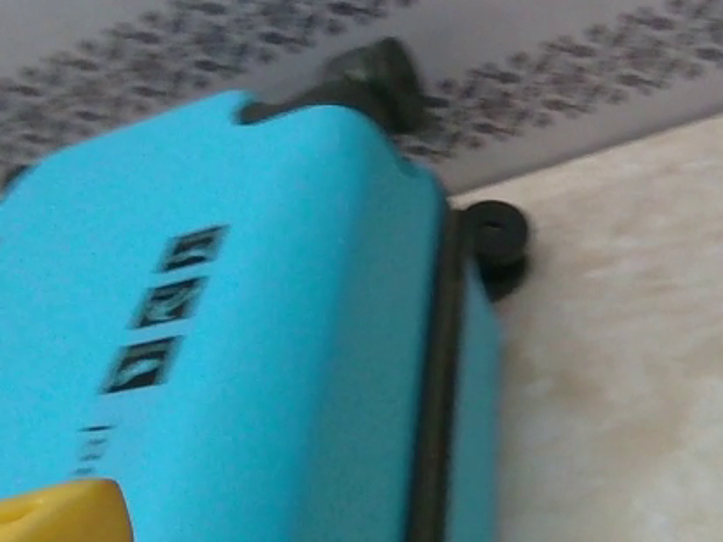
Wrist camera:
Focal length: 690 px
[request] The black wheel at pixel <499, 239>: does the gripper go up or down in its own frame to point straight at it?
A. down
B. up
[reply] A.
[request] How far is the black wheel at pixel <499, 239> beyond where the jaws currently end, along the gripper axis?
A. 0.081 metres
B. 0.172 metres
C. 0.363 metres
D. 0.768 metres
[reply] C.
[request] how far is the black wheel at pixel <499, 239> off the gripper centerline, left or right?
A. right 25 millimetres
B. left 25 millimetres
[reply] A.
